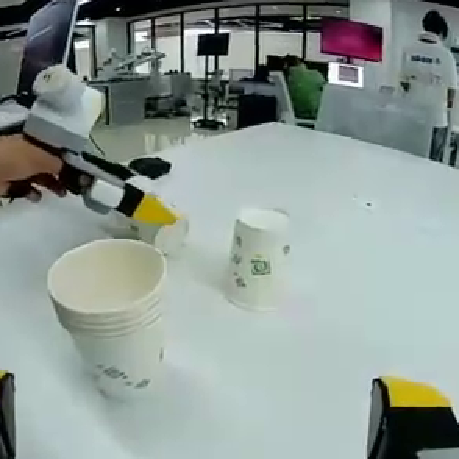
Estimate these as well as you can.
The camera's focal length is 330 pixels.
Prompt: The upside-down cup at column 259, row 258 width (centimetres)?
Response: 5.4

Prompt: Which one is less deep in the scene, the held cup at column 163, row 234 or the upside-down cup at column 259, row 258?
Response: upside-down cup

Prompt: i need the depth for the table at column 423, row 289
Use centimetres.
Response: 31.8

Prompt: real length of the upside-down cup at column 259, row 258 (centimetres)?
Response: 9.7

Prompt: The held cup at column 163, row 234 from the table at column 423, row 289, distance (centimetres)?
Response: 32.4

